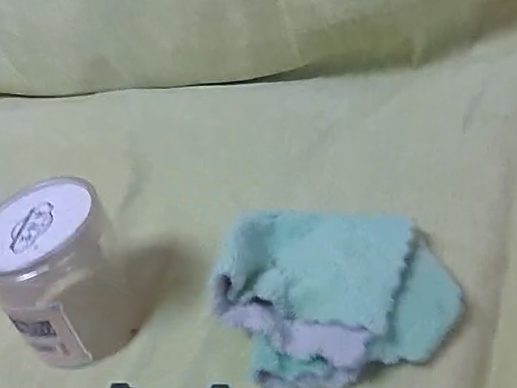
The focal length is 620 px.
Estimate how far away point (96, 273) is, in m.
0.348
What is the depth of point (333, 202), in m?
0.414
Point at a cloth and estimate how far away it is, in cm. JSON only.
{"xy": [333, 296], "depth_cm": 32.3}
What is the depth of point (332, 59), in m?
0.547
